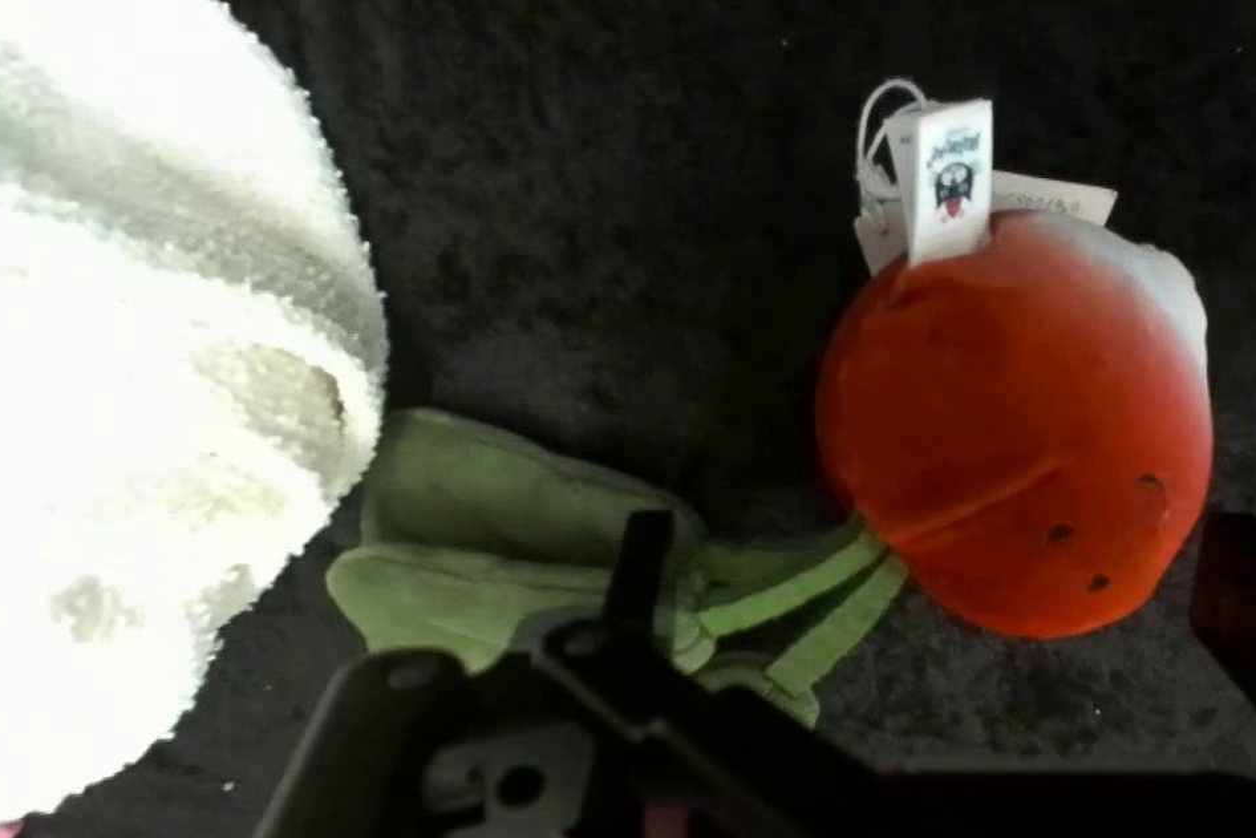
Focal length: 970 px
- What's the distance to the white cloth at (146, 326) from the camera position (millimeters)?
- 169 millimeters.
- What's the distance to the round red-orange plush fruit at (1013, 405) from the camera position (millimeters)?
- 165 millimeters.
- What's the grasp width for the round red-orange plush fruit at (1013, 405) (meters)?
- 0.072 meters.
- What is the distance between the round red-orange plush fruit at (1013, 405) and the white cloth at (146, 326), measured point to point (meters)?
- 0.150 meters.
